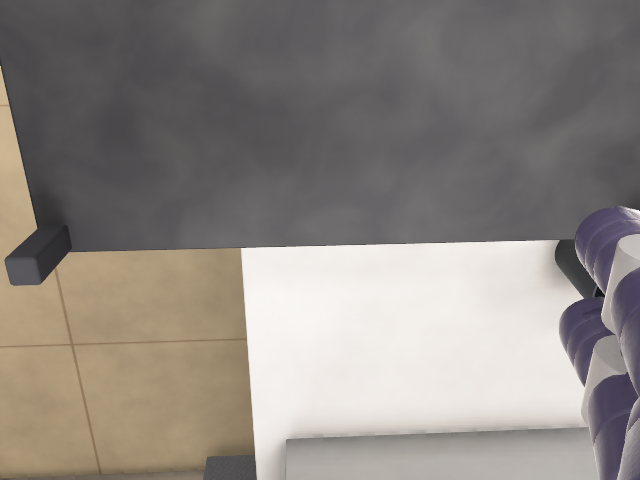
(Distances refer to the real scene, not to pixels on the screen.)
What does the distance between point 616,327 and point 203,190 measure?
9.84 inches

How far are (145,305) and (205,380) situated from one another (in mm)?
266

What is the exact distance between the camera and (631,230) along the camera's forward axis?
111mm

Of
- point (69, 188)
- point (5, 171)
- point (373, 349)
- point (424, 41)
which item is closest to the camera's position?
point (424, 41)

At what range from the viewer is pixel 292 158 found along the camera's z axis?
0.307 m

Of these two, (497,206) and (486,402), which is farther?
(486,402)

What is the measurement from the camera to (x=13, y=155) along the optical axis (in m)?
1.213

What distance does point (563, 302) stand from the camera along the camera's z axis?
22.03 inches

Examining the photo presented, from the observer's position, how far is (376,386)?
1.938 feet

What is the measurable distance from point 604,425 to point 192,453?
64.35 inches

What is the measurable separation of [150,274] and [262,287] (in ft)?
2.893

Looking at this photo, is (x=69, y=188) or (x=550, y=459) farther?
(x=550, y=459)

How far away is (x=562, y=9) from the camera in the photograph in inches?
11.11

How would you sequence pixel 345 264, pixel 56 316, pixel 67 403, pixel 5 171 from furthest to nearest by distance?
pixel 67 403 > pixel 56 316 > pixel 5 171 > pixel 345 264

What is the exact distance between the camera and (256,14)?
27.6cm

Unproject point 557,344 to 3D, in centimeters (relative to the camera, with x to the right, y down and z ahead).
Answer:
(24.8, 10.9, 58.0)

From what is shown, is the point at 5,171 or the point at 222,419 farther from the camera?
the point at 222,419

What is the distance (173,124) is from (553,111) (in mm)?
206

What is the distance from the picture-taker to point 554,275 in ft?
1.793

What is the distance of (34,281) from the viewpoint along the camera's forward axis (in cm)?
28.1

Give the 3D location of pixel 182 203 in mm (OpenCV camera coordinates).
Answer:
(-78, -21, 314)

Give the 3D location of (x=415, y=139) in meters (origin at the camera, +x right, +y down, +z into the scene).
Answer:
(0.053, -0.055, 0.306)

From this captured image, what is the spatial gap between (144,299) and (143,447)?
47.7 centimetres
